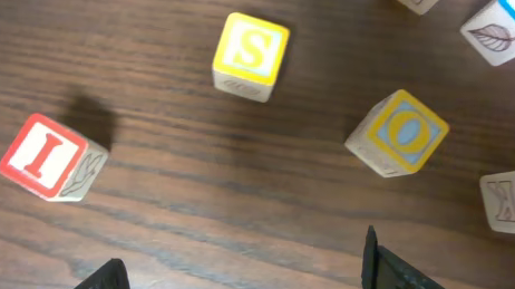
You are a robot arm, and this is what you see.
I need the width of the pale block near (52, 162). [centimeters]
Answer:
3.9cm
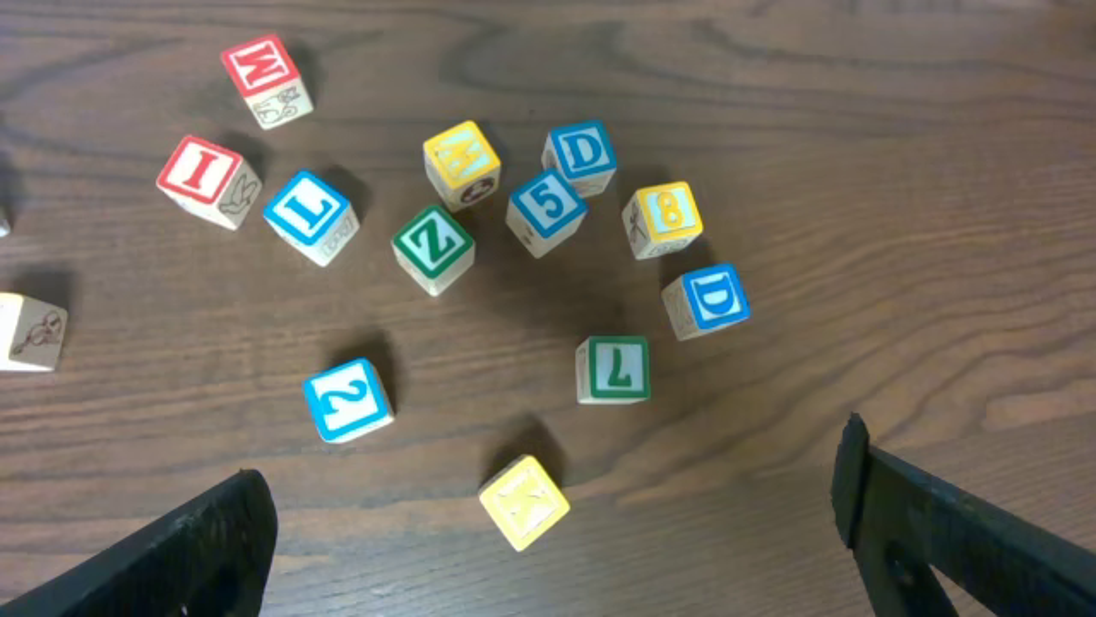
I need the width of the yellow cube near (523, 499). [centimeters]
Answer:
3.1cm
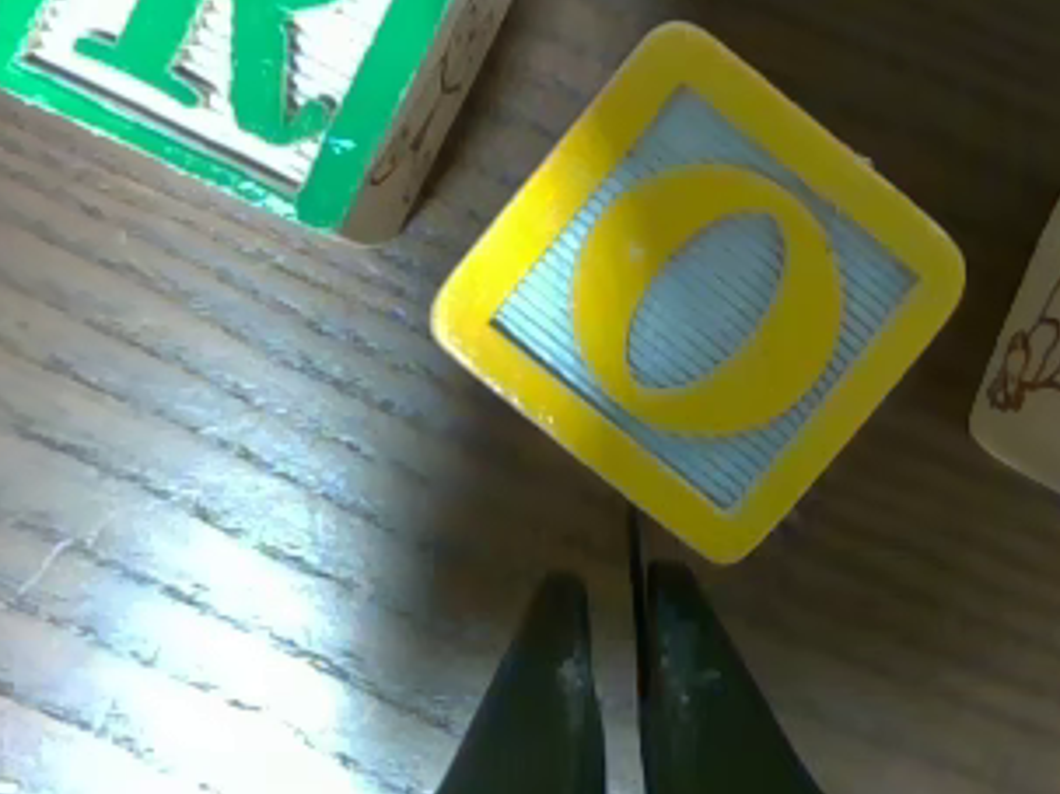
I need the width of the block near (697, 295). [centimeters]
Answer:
3.0cm
